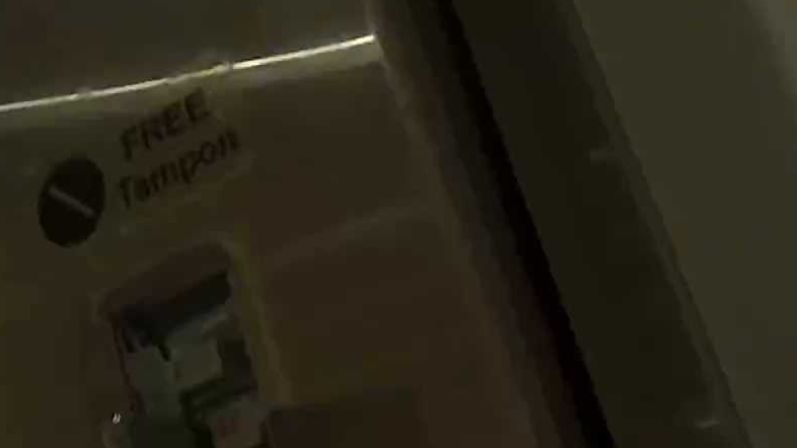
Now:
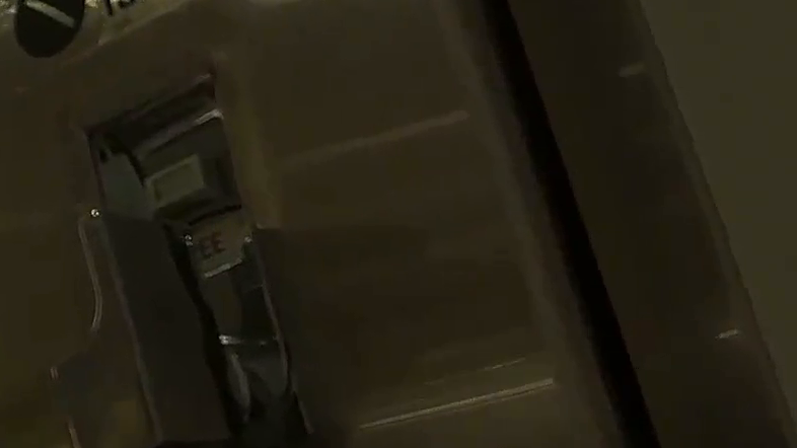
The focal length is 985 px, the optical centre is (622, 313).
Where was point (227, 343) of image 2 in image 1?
out of view
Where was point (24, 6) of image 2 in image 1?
[48, 194]
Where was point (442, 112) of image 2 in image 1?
[441, 301]
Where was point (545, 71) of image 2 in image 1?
[546, 227]
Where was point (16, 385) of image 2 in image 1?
out of view
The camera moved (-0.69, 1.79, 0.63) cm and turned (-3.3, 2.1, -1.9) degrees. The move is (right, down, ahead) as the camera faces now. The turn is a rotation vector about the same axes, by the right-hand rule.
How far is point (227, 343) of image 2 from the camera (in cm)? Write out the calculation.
Match in image 1: out of view, so can't triangulate
Depth by eye ≈ 14.8 cm
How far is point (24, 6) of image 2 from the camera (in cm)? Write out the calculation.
Match in image 1: (48, 194)
Lens distortion: too large to triangulate
Depth by eye ≈ 16.2 cm
